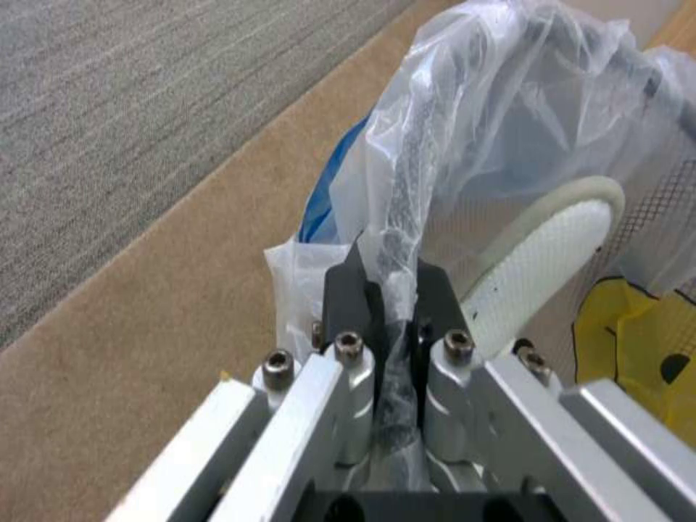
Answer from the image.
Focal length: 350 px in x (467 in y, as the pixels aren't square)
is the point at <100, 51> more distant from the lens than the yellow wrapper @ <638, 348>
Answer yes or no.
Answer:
Yes
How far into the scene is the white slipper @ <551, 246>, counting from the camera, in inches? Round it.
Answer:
7
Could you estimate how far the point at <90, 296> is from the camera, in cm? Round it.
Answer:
46
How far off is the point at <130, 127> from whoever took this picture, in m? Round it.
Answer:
0.59
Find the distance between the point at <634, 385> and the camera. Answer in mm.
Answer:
205
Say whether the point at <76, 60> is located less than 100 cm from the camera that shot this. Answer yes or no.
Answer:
Yes
